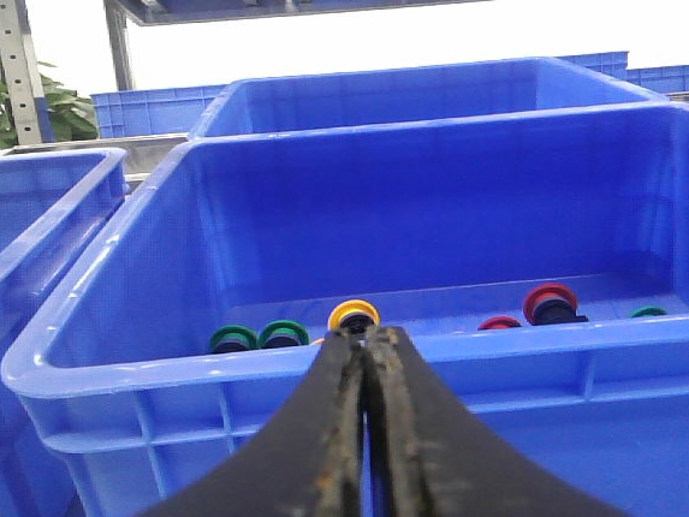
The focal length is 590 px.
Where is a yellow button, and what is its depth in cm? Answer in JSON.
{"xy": [351, 315], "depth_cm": 42.5}
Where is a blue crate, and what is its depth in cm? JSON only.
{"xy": [158, 374], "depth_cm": 20.5}
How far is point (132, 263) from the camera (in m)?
0.325
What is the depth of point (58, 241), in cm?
34.6
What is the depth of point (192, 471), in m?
0.224
